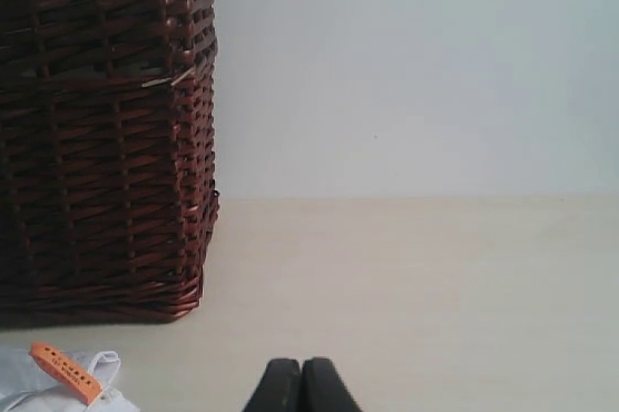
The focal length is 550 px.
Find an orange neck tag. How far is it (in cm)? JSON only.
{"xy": [52, 361], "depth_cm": 35.9}
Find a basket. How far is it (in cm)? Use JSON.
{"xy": [80, 208], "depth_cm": 41.1}
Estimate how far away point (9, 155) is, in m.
0.383
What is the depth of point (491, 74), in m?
0.625
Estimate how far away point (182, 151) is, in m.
0.401
